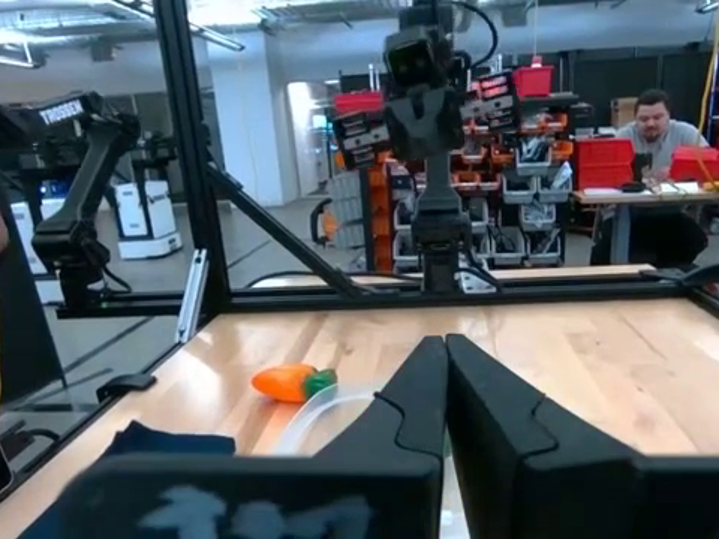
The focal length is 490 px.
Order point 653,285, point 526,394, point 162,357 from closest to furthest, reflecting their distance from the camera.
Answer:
point 526,394 < point 162,357 < point 653,285

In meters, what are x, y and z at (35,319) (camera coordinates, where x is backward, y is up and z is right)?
(-2.431, -0.243, -1.559)

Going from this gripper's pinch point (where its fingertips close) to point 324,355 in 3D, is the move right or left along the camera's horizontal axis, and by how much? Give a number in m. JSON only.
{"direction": "left", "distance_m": 0.063}

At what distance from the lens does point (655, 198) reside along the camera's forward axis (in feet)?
7.870

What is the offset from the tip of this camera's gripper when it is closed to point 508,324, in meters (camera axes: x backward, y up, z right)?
(-0.582, -0.061, 0.200)

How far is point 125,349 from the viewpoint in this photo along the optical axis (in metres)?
2.970

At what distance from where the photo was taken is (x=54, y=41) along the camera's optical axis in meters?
4.762

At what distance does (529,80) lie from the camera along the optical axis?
98.39 inches

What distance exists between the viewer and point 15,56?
188.80 inches

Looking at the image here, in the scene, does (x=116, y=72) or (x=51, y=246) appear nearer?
(x=51, y=246)

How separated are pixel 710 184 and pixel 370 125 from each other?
2.733 metres

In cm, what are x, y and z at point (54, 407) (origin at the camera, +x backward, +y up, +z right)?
(-233.8, -64.7, -141.5)

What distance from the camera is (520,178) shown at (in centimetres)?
255.8

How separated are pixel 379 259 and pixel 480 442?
311.3 centimetres

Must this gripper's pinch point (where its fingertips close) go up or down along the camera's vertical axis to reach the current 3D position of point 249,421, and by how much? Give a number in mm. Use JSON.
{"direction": "down", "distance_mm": 137}

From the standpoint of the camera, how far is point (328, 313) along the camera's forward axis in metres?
0.805

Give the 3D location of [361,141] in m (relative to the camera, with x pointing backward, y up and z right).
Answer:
(-0.511, 0.135, 0.004)

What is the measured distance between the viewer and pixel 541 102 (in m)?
2.375

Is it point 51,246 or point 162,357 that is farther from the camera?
point 51,246

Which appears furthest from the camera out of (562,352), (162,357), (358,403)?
(162,357)

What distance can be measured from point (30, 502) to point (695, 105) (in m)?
5.036

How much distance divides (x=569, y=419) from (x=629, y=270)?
3.033 feet

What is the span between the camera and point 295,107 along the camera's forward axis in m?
5.189

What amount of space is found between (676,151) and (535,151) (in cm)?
88.3

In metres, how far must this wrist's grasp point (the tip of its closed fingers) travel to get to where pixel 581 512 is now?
0.068

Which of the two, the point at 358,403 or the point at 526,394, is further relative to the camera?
the point at 358,403

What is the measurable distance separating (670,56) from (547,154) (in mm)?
2618
